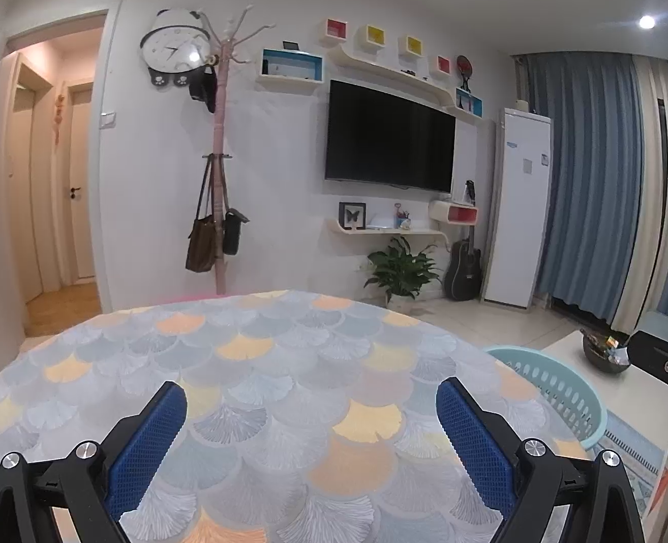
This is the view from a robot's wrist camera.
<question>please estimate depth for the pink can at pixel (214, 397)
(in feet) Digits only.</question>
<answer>no pink can in view</answer>
